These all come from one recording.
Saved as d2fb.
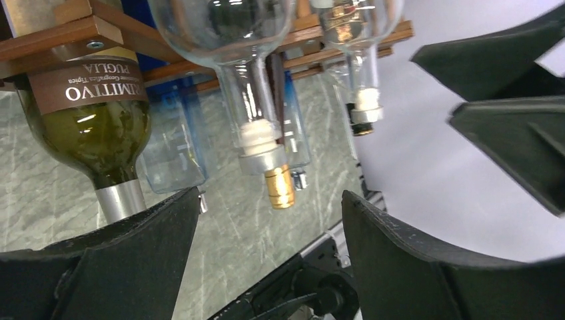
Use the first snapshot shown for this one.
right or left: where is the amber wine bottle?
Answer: left
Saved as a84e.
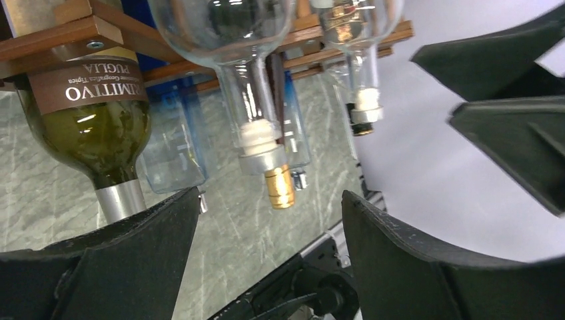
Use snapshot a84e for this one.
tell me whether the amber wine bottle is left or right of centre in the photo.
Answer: left
